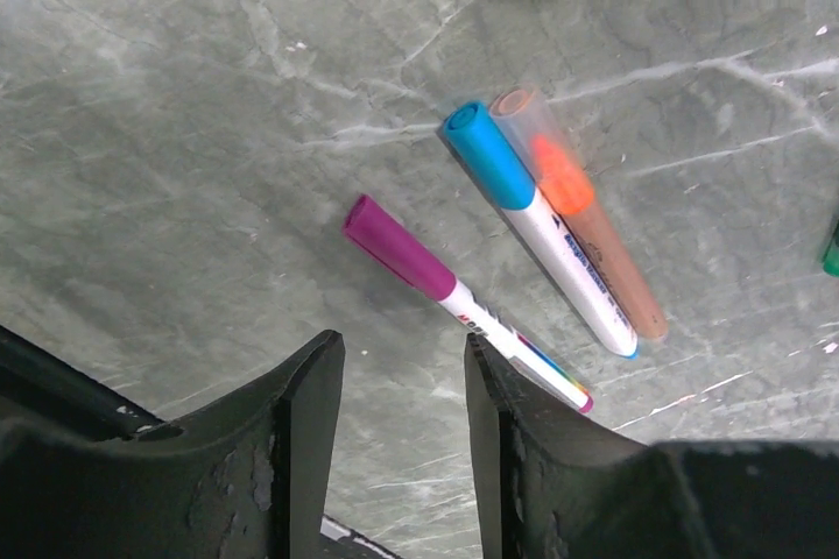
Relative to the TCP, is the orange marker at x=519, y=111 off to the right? Yes.
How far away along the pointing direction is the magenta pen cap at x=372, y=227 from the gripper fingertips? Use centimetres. To be level with the magenta pen cap at x=372, y=227, the gripper must still advance 1.9 cm.
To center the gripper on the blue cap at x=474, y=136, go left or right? The side of the gripper that the blue cap at x=474, y=136 is on is the right.
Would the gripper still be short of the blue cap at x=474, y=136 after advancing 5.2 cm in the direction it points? No.
